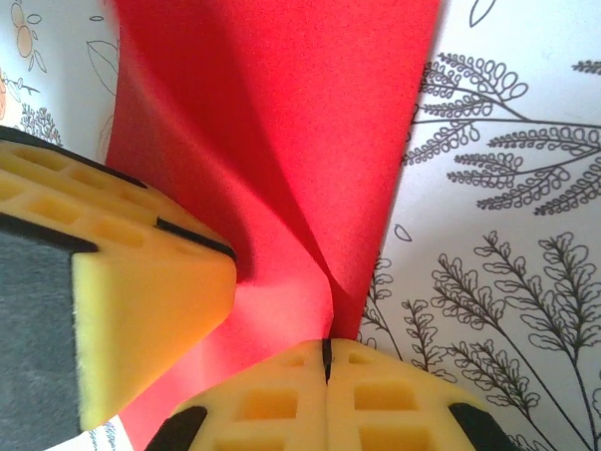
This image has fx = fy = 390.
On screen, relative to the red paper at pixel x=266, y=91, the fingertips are lower.
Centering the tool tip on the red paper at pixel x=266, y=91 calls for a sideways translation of 0.5 inches to the left.
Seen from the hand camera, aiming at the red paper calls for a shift up.
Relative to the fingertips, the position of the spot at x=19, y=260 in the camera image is higher.
